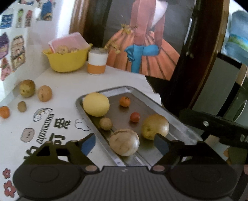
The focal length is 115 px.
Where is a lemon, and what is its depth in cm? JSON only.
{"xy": [96, 104], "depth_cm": 23.4}
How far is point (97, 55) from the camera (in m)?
0.403
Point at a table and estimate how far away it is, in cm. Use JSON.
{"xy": [65, 86], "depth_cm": 33.8}
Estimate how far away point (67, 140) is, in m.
0.192
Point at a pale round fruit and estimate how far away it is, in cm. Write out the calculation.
Pixel: (125, 142)
Opposite edges: (108, 142), (139, 142)
Apparent size = 139 - 108 = 31 px
Actual size: about 5.1 cm
Depth = focal length * actual size / apparent size = 115 * 5.1 / 31 = 18.9 cm
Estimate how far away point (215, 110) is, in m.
0.565
